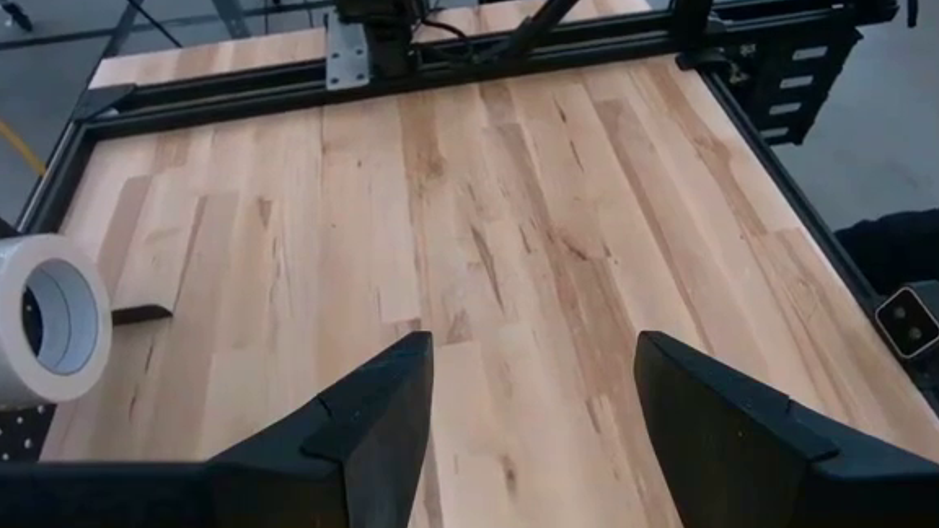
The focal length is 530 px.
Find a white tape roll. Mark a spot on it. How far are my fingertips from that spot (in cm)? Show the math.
Where the fingertips would meet: at (545, 356), depth: about 11.0 cm
White tape roll: at (23, 378), depth: about 31.7 cm
Ahead = object depth - fingertip depth = 31.7 - 11.0 = 20.7 cm
Right of the fingertips: about -29.7 cm
Down from the fingertips: about 5.0 cm
Total distance = sqrt(ahead^2 + right^2 + down^2) = sqrt(20.7^2 + (-29.7)^2 + 5.0^2) = 36.5 cm
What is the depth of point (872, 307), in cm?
42.8
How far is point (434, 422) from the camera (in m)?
0.396
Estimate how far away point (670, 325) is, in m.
0.436
